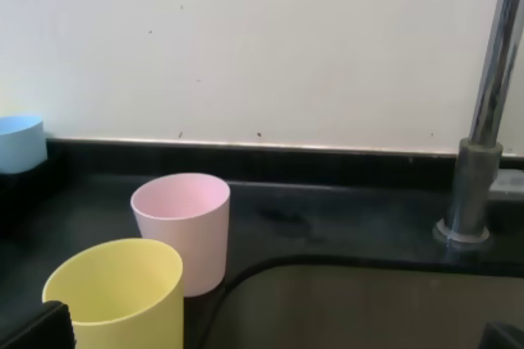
<question>Starting at the pink cup at (182, 229) in the picture, which horizontal direction leads away from the tall faucet at (495, 93), right or left?
1. left
2. right</question>
<answer>1.</answer>
<question>If you cut out the tall faucet at (495, 93) and the pink cup at (182, 229) and pasted them in a row reversing their left-to-right order, which would be leftmost, the tall faucet at (495, 93) or the pink cup at (182, 229)?
1. the pink cup
2. the tall faucet</question>
<answer>2.</answer>
